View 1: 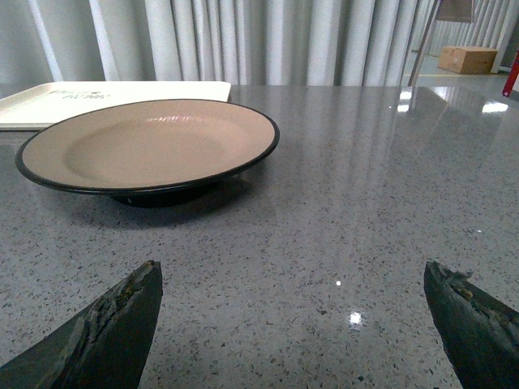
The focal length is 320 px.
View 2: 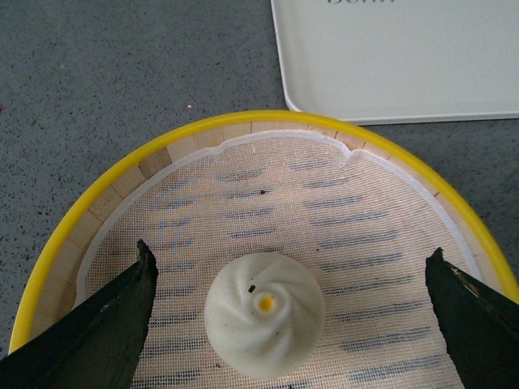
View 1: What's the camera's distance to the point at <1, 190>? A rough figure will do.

31 centimetres from the camera.

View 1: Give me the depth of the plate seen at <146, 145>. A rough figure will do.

I'd say 35 centimetres.

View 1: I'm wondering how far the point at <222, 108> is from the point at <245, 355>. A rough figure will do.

I'd say 28 centimetres.

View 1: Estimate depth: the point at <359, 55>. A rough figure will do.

The point at <359, 55> sits about 68 centimetres away.

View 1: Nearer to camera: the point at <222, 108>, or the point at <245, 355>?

The point at <245, 355>.

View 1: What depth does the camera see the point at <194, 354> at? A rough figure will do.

I'd estimate 16 centimetres.

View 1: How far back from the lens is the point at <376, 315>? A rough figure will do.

18 centimetres from the camera.

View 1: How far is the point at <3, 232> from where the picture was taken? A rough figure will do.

It's 25 centimetres away.

